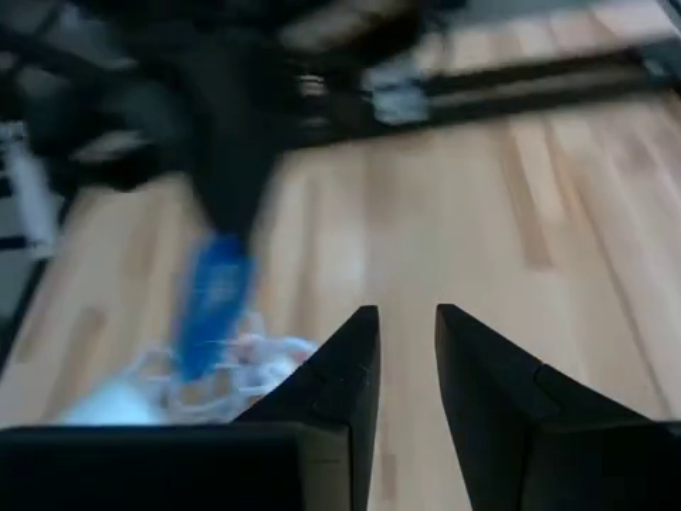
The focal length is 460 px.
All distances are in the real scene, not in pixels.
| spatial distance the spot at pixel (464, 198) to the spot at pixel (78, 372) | 41 centimeters |
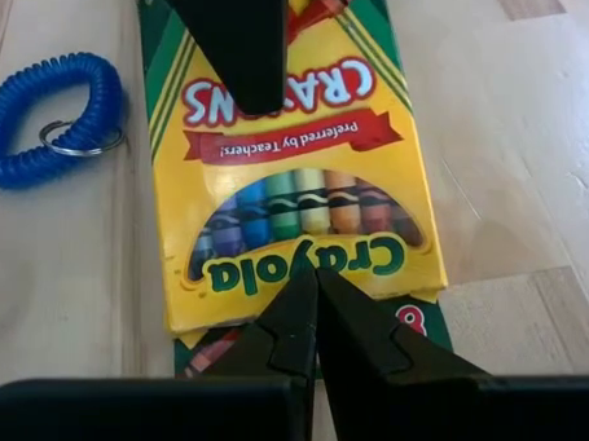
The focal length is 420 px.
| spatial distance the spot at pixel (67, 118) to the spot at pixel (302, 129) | 7 centimeters |
